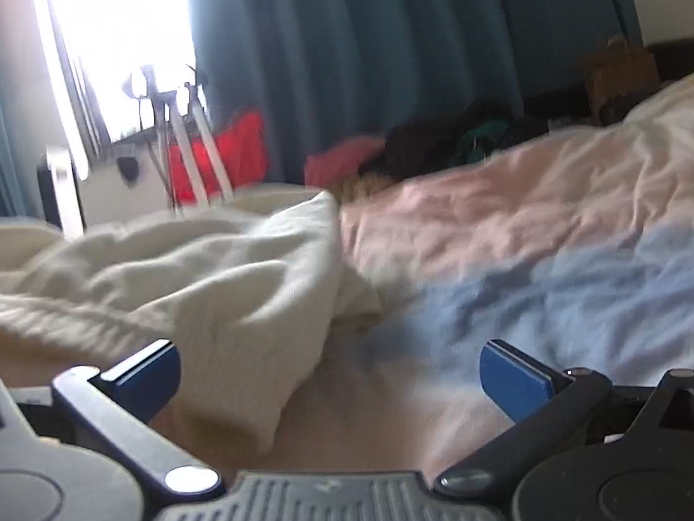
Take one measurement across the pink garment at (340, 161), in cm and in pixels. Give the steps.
Real size ≈ 29.4 cm
Endpoints: (304, 178), (384, 141)
Size in the image = √((384 − 304)² + (178 − 141)²) = 88 px
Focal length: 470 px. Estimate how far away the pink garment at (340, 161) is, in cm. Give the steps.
Depth = focal length × real size / size in the image = 470 × 29.4 / 88 = 157.0 cm
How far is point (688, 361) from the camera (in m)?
0.191
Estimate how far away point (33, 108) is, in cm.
189.0
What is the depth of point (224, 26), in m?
1.627
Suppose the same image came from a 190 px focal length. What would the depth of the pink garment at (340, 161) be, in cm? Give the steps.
Depth = focal length × real size / size in the image = 190 × 29.4 / 88 = 63.5 cm
